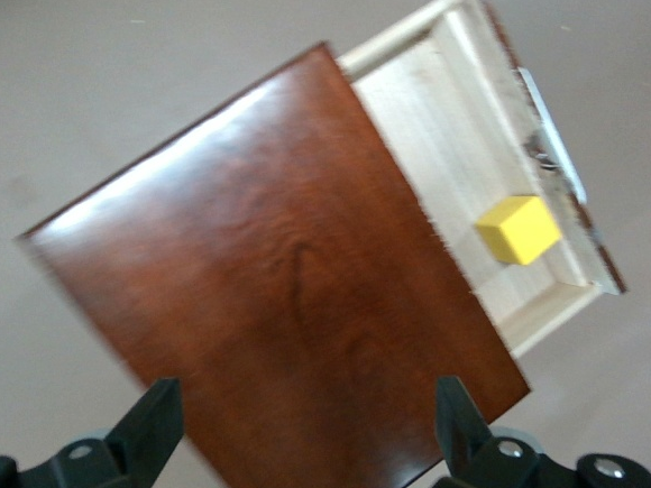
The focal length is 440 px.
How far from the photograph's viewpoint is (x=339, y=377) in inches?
13.70

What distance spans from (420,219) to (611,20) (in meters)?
0.476

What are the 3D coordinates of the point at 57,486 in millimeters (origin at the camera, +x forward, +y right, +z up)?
(100, -63, -57)

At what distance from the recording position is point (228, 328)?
0.326 metres

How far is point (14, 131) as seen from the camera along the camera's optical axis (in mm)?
466

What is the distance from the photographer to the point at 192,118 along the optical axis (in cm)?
50.3

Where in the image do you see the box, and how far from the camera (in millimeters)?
[290,301], 333 millimeters

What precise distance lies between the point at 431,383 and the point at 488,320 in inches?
2.82

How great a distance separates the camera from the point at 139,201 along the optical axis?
0.304 meters

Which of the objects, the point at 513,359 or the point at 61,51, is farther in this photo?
the point at 61,51

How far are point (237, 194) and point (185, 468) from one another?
16.11 inches

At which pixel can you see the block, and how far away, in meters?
[520,230], 0.415 meters

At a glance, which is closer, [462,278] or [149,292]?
[149,292]

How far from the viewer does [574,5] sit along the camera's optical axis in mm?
574

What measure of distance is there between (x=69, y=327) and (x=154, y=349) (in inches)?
9.92

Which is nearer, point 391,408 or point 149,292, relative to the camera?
point 149,292

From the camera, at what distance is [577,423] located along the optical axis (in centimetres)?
64.7

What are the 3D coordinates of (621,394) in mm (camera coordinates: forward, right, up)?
(656, 445, -226)

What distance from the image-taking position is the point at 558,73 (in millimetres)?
580
